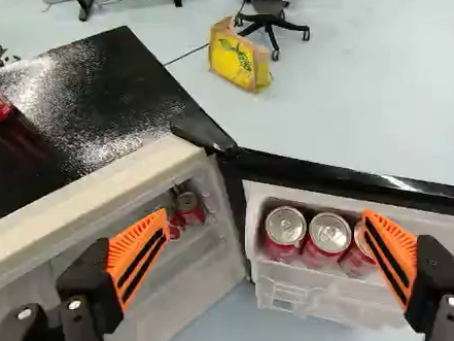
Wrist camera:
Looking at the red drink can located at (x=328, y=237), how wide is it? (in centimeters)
From the image, the width of the red drink can located at (x=328, y=237) is estimated at 4.9 centimeters.
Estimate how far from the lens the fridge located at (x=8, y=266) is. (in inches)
The distance between the lens and the fridge located at (x=8, y=266) is 9.3 inches.
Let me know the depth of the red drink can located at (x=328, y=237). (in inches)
The camera is separated from the red drink can located at (x=328, y=237) by 12.3 inches.
